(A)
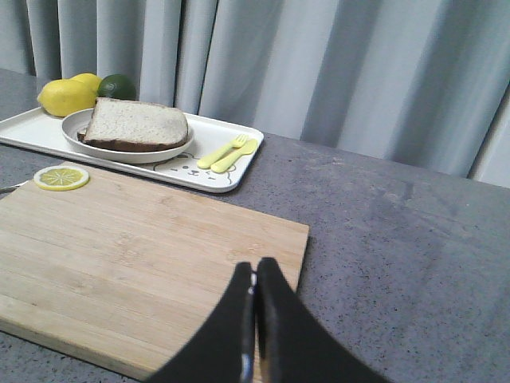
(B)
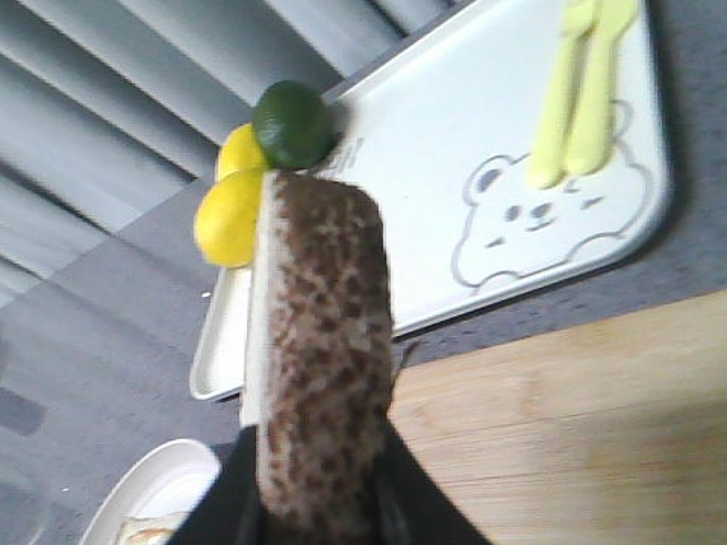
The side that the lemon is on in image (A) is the left.
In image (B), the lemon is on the left.
